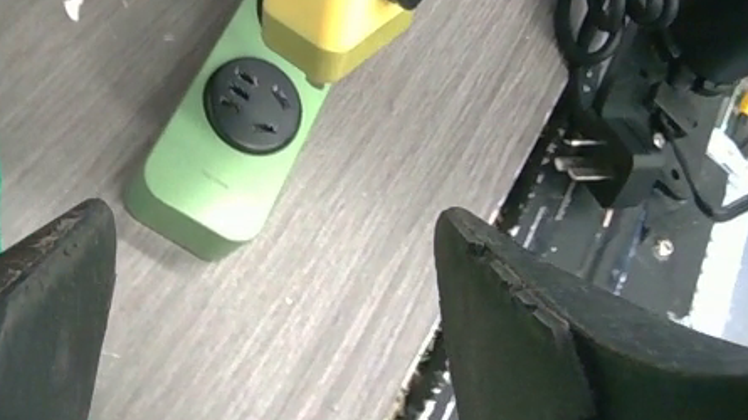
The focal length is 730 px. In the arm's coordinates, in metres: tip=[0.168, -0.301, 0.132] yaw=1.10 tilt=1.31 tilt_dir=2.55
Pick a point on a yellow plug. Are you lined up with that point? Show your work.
Yellow plug: pixel (330, 21)
Going straight down, the gripper lands at: (135, 308)
Gap right in the image ≈ 0.013 m
Gap up in the image ≈ 0.048 m
Image right, in the arm's axes = (cos(yaw), sin(yaw)) = (cos(1.10), sin(1.10)) = (0.454, 0.891)
Image up, in the arm's axes = (-sin(yaw), cos(yaw)) = (-0.891, 0.454)
Move = gap right × image right + gap up × image up = 0.013 × (0.454, 0.891) + 0.048 × (-0.891, 0.454) = (-0.037, 0.033) m
New position = tip + move = (0.168, -0.301) + (-0.037, 0.033) = (0.131, -0.268) m
Length of the move = √((-0.037)² + 0.033²) = 0.050 m
Lined up (within 0.02 m)? 0.050 ≥ 0.02, so no
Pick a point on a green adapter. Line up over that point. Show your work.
Green adapter: pixel (207, 185)
Going straight down, the gripper lands at: (135, 308)
Gap right in the image ≈ 0.014 m
Gap up in the image ≈ 0.036 m
Image right, in the arm's axes = (cos(yaw), sin(yaw)) = (cos(1.10), sin(1.10)) = (0.454, 0.891)
Image up, in the arm's axes = (-sin(yaw), cos(yaw)) = (-0.891, 0.454)
Move = gap right × image right + gap up × image up = 0.014 × (0.454, 0.891) + 0.036 × (-0.891, 0.454) = (-0.026, 0.029) m
New position = tip + move = (0.168, -0.301) + (-0.026, 0.029) = (0.142, -0.272) m
Length of the move = √((-0.026)² + 0.029²) = 0.039 m
Lined up to begin with (within 0.02 m)? 0.039 ≥ 0.02, so no
